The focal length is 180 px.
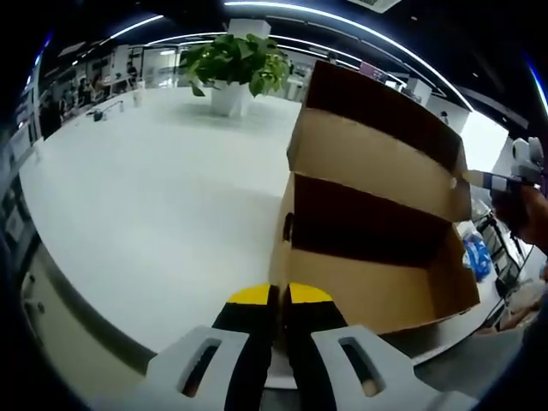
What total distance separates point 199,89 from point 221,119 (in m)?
0.173

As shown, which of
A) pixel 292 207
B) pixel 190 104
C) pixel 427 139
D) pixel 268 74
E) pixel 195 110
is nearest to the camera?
pixel 292 207

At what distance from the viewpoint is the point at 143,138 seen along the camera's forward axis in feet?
1.168

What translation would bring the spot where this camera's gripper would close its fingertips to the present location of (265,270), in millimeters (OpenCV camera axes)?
(-15, 27, 75)

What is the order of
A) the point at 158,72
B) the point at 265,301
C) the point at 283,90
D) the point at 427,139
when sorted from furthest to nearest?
1. the point at 158,72
2. the point at 283,90
3. the point at 427,139
4. the point at 265,301

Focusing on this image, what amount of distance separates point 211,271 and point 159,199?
0.146 metres

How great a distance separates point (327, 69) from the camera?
0.183 meters

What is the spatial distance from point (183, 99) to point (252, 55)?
0.496 metres

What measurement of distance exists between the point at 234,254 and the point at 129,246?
14.4 centimetres

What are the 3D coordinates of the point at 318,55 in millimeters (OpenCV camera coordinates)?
(1279, -5130, 4578)

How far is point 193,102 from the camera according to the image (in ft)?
2.111

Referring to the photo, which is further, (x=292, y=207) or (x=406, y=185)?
(x=406, y=185)

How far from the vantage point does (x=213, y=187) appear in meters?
0.281

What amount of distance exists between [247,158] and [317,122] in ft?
0.626

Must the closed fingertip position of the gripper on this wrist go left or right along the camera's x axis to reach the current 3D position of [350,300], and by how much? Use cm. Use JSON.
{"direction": "right", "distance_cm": 8.5}

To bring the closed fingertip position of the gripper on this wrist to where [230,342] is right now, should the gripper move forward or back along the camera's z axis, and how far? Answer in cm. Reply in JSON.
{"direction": "back", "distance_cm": 7.3}

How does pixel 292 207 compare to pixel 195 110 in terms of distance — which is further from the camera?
pixel 195 110

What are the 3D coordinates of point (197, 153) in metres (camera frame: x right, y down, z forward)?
(-0.178, -0.107, 0.345)

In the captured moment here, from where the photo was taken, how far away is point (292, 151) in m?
0.198

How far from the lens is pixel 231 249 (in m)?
0.209

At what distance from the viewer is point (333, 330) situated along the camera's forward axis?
2.42 inches

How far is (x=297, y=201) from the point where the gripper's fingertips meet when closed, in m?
0.098

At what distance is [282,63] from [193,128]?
36.4 cm

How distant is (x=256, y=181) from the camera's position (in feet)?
1.040

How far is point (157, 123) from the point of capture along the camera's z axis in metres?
0.433

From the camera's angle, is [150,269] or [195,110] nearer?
[150,269]

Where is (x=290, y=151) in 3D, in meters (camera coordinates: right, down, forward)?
(0.011, -0.059, 0.199)
